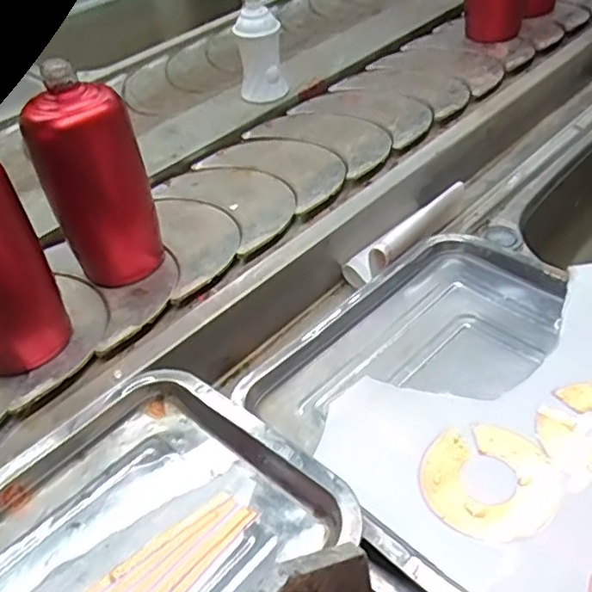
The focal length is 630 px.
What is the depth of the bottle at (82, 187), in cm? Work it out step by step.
Edge pixels: (51, 58), (127, 285)
Physical span ≈ 20.2 cm
Span in pixels = √((127 - 51)² + (285 - 58)²) = 239 px
Depth = focal length × physical span / span in pixels = 630 × 20.2 / 239 = 53.2 cm
